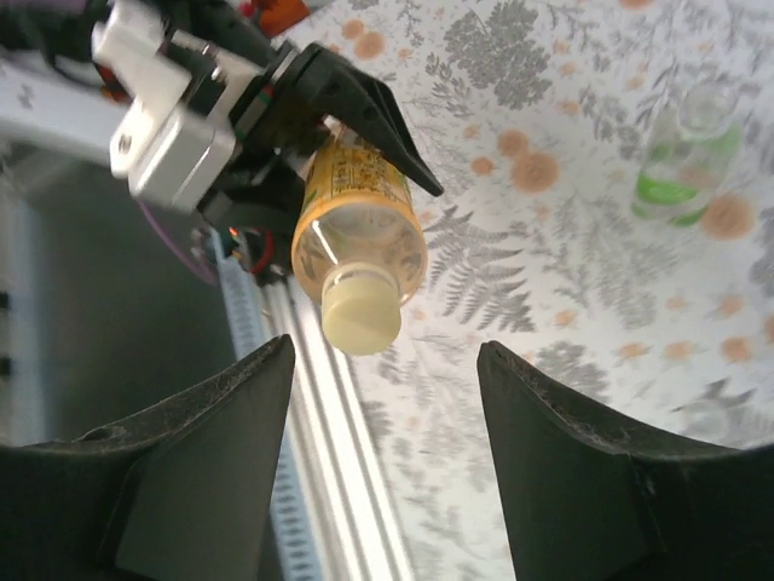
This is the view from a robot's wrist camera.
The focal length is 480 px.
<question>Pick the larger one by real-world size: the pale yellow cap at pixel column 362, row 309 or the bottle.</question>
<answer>The bottle</answer>
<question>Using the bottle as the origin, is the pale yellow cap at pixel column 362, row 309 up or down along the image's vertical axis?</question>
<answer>Down</answer>
